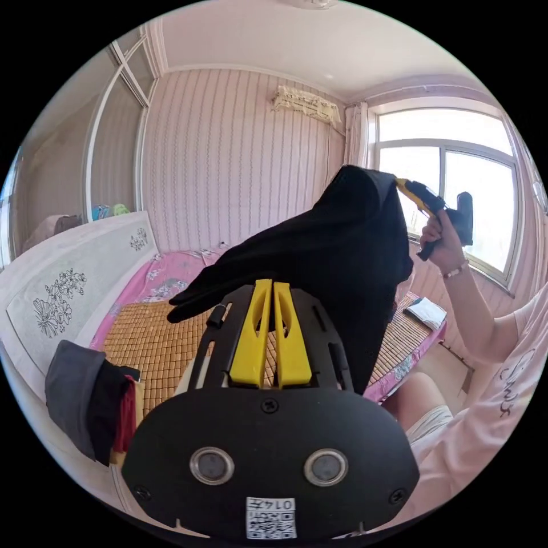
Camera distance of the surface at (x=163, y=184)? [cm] I'd estimate 136 centimeters.
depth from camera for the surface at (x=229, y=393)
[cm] Roughly 5 centimeters.
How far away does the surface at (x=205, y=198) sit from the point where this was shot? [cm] The surface at (x=205, y=198) sits about 163 centimeters away.
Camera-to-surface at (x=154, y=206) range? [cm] I'd estimate 142 centimeters.
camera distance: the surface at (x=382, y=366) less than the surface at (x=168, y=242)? Yes
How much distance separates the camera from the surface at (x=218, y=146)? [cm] About 139 centimeters from the camera.
